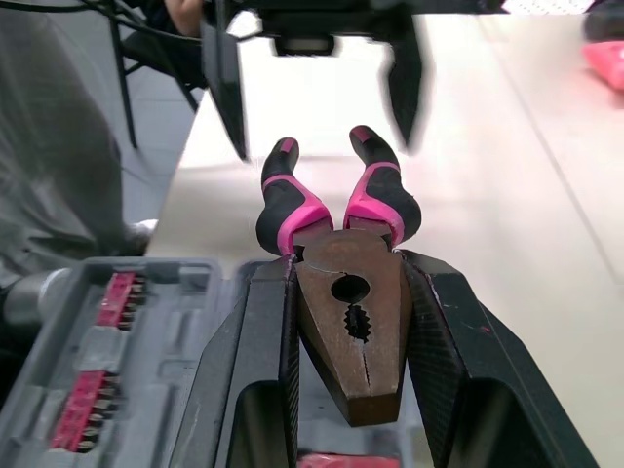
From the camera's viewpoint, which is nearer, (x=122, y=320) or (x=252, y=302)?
(x=252, y=302)

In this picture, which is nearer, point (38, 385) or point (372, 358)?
point (372, 358)

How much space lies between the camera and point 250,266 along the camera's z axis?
11.73 inches

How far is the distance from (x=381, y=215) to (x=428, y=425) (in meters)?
0.055

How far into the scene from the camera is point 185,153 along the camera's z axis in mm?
415

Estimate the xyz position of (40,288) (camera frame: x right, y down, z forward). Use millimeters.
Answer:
(-246, 50, 340)

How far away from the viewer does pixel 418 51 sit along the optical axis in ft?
0.611

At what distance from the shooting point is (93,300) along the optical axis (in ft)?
0.987

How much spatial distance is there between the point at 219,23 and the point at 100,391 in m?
0.233

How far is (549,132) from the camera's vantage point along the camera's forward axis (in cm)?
43.0

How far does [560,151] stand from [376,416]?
1.463ft

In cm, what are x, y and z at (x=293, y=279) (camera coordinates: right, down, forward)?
(-0.4, 1.0, 8.3)

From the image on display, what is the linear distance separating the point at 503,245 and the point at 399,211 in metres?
0.264

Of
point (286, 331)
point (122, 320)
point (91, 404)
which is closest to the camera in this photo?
point (286, 331)

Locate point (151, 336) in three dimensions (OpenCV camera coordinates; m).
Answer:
(-0.118, 0.076, 0.277)

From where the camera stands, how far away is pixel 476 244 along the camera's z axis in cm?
33.2

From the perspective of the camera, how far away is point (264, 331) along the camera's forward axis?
66mm

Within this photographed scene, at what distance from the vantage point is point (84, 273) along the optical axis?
0.304 meters

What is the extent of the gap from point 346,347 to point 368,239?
3.3 centimetres

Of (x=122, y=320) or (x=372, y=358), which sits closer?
(x=372, y=358)

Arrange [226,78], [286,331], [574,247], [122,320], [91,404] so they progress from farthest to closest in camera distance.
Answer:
[574,247] → [122,320] → [91,404] → [226,78] → [286,331]

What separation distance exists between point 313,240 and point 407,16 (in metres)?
0.148

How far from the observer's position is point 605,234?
0.341 metres
